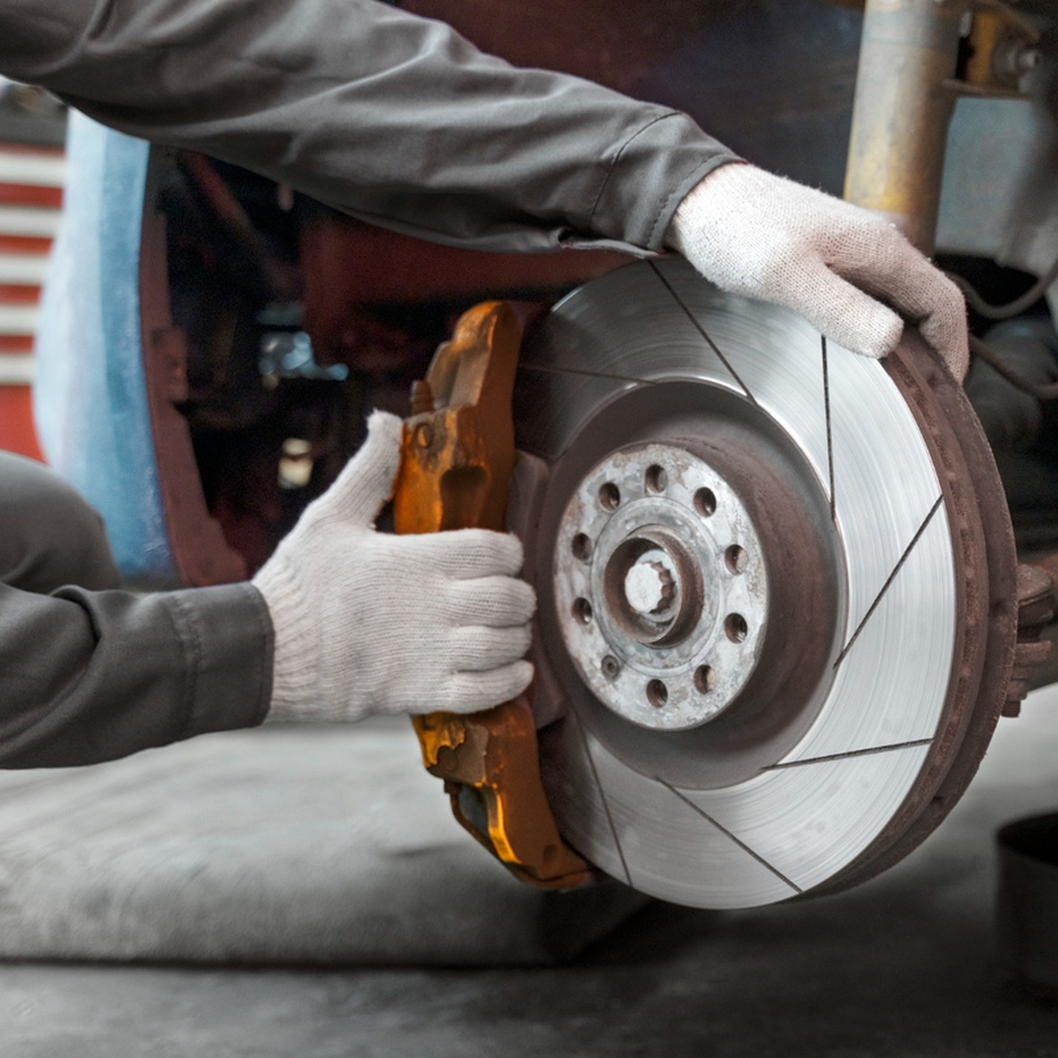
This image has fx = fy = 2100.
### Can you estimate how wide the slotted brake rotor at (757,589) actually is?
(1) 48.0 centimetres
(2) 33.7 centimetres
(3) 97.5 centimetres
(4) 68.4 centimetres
(2)

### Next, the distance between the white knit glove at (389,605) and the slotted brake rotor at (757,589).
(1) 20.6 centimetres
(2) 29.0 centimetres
(1)

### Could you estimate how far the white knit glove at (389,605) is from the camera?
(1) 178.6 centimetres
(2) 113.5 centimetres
(2)

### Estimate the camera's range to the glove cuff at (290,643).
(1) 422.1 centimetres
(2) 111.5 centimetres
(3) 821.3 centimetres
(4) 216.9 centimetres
(2)

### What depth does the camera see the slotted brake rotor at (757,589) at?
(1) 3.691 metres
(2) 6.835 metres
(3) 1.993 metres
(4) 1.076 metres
(4)

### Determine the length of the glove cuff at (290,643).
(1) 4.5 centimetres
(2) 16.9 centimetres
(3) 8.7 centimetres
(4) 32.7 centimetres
(3)

